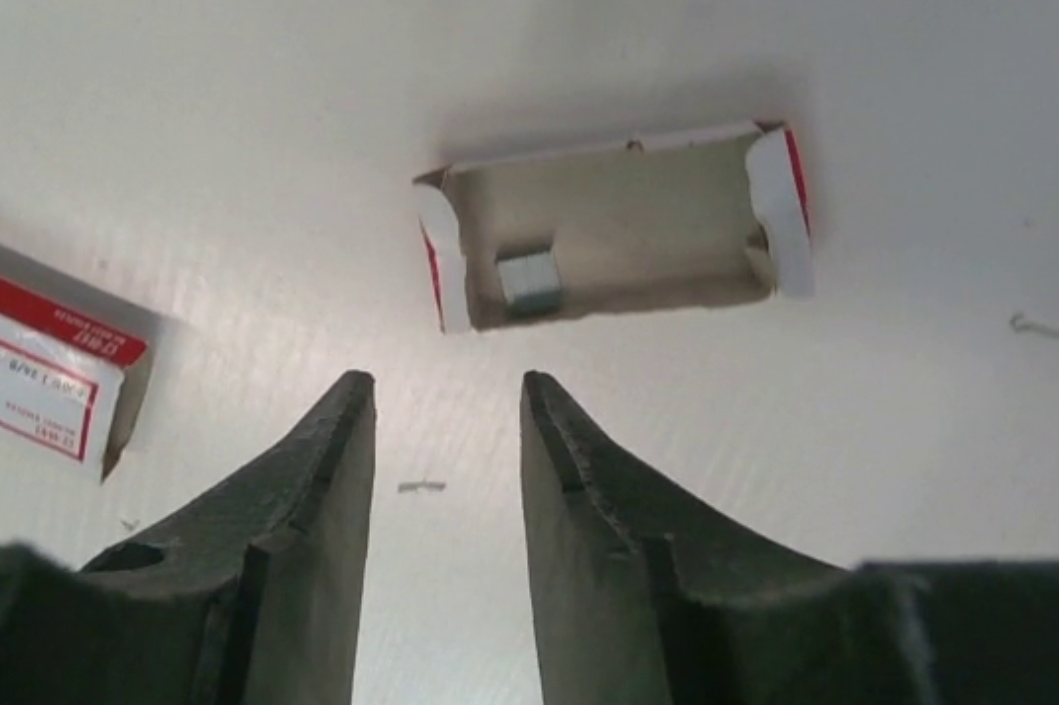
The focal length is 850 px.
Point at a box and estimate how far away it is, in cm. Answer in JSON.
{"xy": [649, 224], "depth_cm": 18.9}
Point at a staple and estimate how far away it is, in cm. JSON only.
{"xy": [1022, 322], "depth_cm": 18.5}
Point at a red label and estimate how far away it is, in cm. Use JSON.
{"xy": [38, 313], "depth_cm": 20.7}
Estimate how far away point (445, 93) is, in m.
0.188
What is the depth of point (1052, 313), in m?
0.184
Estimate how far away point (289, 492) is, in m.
0.091
